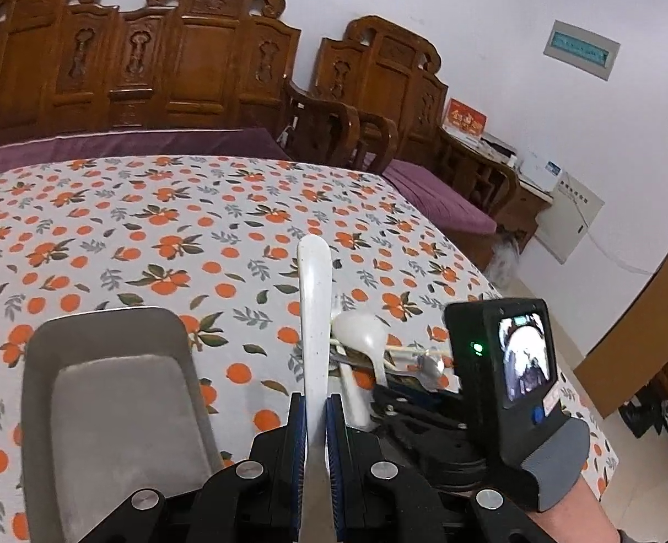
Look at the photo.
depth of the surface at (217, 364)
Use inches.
10.4 in
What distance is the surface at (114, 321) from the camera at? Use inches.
8.2 in
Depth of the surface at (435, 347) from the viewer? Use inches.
14.8 in
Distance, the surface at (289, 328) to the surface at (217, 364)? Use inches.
3.3 in
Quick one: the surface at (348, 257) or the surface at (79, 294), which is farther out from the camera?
the surface at (348, 257)
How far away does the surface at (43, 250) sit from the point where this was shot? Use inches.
11.4 in
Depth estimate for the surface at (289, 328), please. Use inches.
12.7 in
